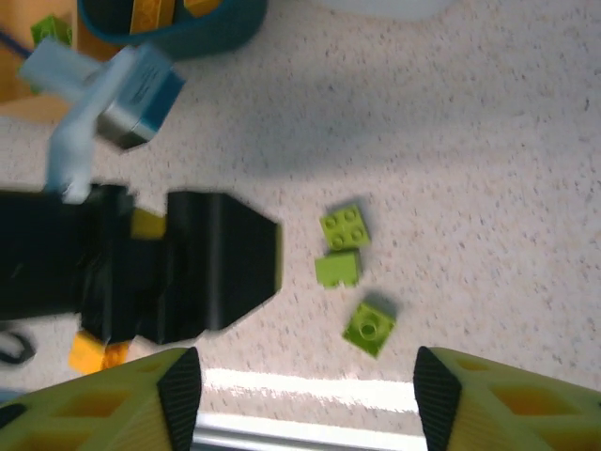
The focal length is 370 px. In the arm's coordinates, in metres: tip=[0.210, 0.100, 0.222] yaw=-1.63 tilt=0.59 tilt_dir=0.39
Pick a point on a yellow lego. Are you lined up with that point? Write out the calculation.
Yellow lego: pixel (90, 357)
Where the gripper would land: (380, 288)
Error right in the image ≈ -0.263 m
Error up in the image ≈ -0.067 m
Image right, in the arm's axes = (cos(yaw), sin(yaw)) = (cos(-1.63), sin(-1.63)) = (-0.059, -0.998)
Image up, in the arm's axes = (-sin(yaw), cos(yaw)) = (0.998, -0.059)
Move = error right * image right + error up * image up = -0.263 * (-0.059, -0.998) + (-0.067) * (0.998, -0.059) = (-0.051, 0.266) m
Target = tip + move = (0.210, 0.100) + (-0.051, 0.266) = (0.159, 0.366) m
Length of the move = sqrt((-0.051)^2 + 0.266^2) = 0.271 m
Lined up (within 0.02 m)? 0.271 >= 0.02, so no
